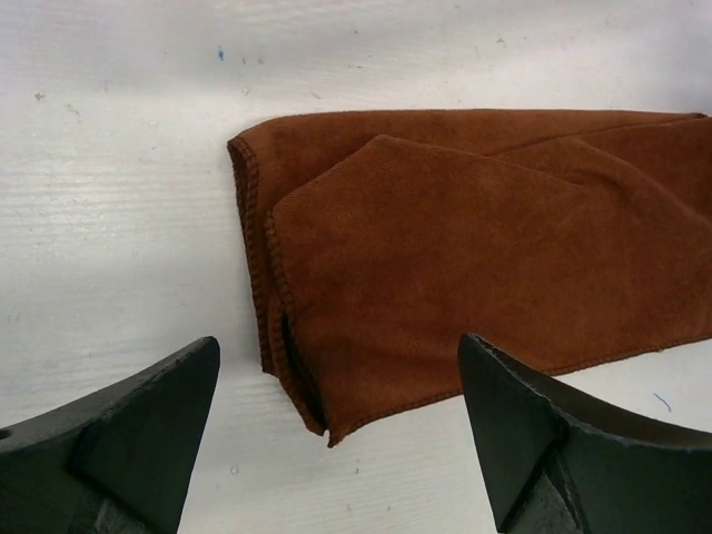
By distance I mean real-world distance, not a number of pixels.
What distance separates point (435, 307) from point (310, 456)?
102 mm

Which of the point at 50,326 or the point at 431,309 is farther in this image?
the point at 431,309

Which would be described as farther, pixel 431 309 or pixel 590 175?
pixel 590 175

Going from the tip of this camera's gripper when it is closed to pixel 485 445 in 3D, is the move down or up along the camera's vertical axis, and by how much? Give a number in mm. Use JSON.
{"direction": "down", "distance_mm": 25}

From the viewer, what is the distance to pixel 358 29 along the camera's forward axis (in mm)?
223

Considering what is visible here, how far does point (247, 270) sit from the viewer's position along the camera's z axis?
0.211 metres

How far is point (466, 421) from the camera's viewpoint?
25.9 centimetres

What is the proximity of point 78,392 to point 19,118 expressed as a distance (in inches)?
4.66

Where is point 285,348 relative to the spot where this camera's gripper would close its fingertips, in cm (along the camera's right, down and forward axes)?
(-2.8, 1.2, 5.4)

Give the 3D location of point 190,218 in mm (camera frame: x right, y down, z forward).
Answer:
(-80, -24, 201)

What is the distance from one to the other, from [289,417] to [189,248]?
9.8 cm

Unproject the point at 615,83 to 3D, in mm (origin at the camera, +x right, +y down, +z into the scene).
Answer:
(167, -123, 284)

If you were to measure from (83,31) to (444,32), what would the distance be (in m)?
0.177

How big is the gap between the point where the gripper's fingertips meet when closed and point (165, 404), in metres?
0.060

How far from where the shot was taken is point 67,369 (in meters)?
0.188

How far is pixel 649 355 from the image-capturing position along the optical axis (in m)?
0.308

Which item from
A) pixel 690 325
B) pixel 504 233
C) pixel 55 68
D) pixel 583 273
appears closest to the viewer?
pixel 55 68

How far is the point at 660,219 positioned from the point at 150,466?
317 millimetres

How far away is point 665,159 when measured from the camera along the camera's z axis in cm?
28.1

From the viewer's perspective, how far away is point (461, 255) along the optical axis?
0.766 ft

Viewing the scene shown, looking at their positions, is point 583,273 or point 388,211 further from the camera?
point 583,273

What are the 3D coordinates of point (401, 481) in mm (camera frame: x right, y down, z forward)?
(22, 120, 246)

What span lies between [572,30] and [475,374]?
249 millimetres

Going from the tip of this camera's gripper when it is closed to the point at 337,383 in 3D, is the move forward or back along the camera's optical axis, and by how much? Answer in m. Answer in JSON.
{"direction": "forward", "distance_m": 0.064}

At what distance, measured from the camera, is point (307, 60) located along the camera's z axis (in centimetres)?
21.5

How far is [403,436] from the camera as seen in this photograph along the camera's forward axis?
24.5 cm

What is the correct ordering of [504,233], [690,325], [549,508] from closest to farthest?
1. [549,508]
2. [504,233]
3. [690,325]
